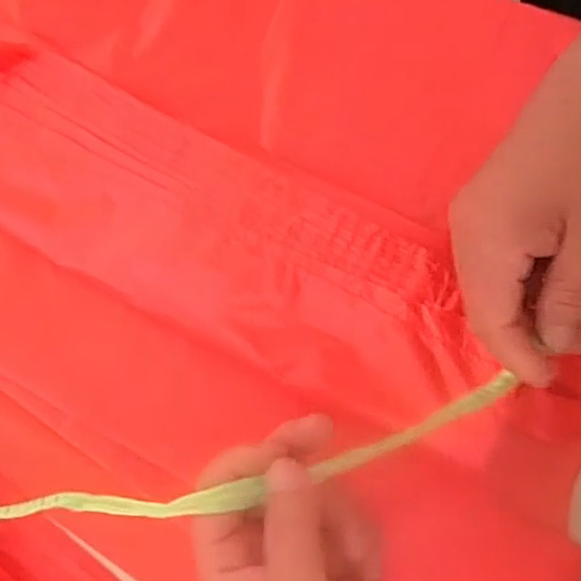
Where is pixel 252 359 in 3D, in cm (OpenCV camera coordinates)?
(-2.2, 3.5, 34.8)

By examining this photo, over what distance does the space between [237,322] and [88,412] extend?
99mm

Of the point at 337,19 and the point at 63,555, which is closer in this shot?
the point at 63,555

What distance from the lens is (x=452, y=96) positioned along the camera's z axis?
396mm

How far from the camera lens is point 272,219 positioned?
341mm

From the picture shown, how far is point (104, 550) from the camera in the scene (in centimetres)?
35.1

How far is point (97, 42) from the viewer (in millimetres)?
392

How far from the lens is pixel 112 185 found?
1.130ft

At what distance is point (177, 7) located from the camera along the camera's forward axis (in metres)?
0.410

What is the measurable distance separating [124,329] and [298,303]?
0.099 meters

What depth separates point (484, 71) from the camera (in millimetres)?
397

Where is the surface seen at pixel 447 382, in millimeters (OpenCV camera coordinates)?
(80, 45, 336)

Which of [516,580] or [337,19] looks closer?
[516,580]

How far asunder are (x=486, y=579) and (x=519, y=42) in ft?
1.031

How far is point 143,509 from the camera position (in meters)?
0.290

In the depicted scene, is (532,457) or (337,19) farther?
(337,19)

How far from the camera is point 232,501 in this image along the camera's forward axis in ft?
0.911

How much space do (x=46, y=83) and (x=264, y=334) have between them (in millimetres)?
191

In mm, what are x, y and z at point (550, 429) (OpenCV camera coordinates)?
(142, 74, 364)

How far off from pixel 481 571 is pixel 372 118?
26.6 centimetres

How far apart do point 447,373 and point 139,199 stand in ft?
0.618
